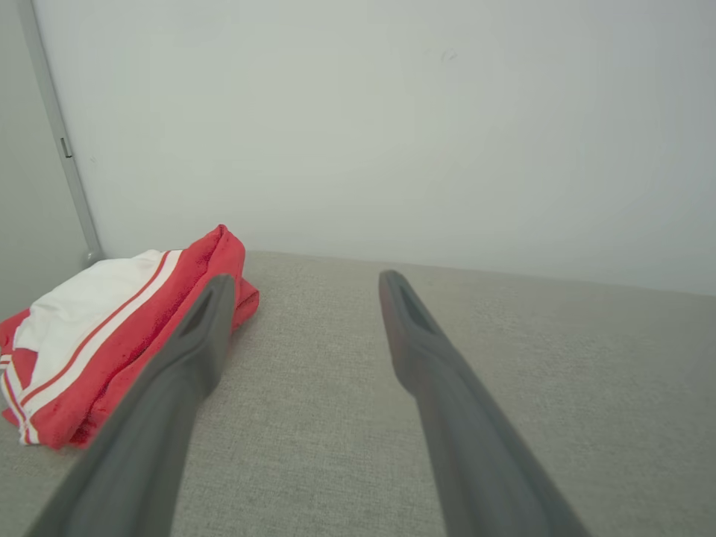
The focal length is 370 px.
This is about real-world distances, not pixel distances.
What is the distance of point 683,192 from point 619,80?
0.207 m

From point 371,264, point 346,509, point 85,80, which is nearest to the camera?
point 346,509

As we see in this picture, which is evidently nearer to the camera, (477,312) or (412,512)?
(412,512)

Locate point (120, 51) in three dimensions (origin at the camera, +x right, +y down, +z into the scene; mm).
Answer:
(-387, -356, 539)

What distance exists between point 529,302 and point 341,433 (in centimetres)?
26.2

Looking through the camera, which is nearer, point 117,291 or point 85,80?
point 117,291

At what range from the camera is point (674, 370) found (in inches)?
12.41

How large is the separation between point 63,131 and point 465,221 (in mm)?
734

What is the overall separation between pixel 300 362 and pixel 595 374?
236mm

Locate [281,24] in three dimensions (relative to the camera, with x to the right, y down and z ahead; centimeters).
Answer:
(-11.2, -36.0, 51.2)

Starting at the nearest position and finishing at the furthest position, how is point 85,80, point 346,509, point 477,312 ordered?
point 346,509 → point 477,312 → point 85,80

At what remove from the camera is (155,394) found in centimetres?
6.7

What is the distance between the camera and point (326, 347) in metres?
0.313

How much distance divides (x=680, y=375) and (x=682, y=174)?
1.332 feet

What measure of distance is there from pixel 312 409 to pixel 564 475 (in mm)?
160

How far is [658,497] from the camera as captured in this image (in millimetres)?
219

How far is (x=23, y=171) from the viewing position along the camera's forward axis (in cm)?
53.4

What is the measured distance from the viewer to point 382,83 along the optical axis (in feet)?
1.768

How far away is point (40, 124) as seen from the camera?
0.551 metres

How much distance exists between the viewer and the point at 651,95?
0.519 meters

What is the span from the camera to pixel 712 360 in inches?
13.03

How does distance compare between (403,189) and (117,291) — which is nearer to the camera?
(117,291)

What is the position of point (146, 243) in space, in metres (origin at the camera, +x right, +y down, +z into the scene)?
(-0.431, -0.051, 0.704)
